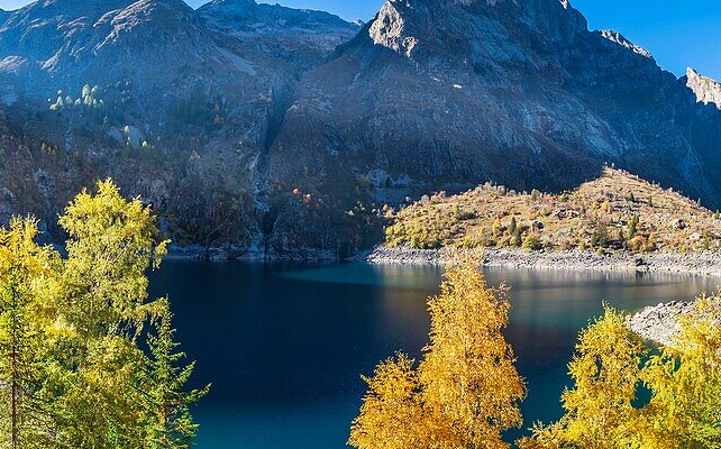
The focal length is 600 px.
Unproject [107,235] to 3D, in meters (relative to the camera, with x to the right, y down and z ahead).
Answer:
(-10.09, 0.44, 23.51)

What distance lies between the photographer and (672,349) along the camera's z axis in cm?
2648

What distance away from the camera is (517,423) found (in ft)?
70.2

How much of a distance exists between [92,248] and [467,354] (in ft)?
49.5

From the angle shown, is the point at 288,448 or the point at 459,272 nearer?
the point at 459,272

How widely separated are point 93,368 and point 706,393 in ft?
77.3

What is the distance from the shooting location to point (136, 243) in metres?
24.2

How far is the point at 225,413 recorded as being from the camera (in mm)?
47137

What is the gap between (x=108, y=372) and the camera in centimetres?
2025

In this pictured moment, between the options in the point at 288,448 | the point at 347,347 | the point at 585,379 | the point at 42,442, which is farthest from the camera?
the point at 347,347

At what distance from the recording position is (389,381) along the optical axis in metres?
20.9

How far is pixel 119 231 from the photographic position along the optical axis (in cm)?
2358

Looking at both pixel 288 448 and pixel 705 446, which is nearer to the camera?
pixel 705 446

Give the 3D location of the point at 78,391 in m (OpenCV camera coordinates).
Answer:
(-9.39, 5.55, 19.49)

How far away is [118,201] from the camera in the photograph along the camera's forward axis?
2415cm

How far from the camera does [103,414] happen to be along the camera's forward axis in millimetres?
19460

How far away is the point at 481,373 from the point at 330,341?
56777 mm

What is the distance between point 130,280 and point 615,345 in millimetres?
19420

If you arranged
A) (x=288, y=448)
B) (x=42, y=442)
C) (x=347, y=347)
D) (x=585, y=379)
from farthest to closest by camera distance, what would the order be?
(x=347, y=347), (x=288, y=448), (x=585, y=379), (x=42, y=442)

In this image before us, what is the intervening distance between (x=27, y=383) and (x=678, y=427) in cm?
2462

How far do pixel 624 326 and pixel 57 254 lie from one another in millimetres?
25130

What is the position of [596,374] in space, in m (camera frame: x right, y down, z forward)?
(9.83, 6.27, 24.86)

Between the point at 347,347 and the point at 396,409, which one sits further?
the point at 347,347
